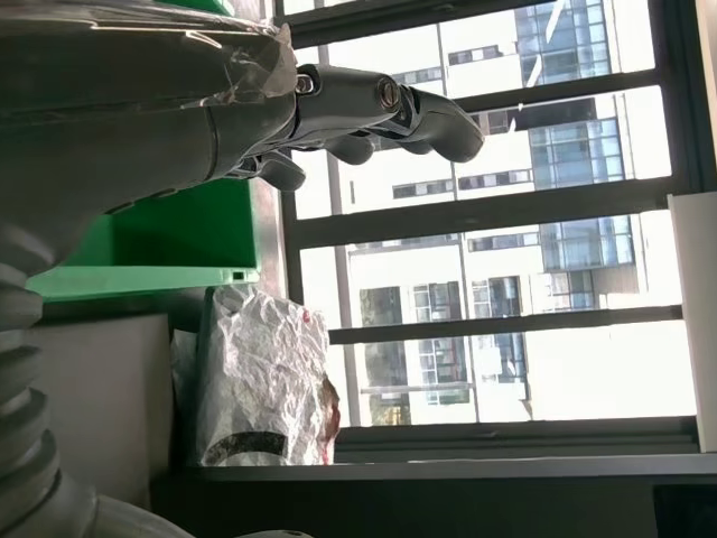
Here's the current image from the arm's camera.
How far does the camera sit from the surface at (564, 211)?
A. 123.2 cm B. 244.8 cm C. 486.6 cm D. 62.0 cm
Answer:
B.
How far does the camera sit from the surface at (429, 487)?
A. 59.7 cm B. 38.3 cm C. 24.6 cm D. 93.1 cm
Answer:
B.
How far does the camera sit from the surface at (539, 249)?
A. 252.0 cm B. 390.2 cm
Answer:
A.
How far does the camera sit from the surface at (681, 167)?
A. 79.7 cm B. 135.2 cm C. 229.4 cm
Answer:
C.
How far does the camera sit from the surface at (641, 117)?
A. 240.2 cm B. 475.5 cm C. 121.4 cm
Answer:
A.
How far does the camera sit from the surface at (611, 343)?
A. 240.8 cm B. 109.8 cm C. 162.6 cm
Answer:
A.
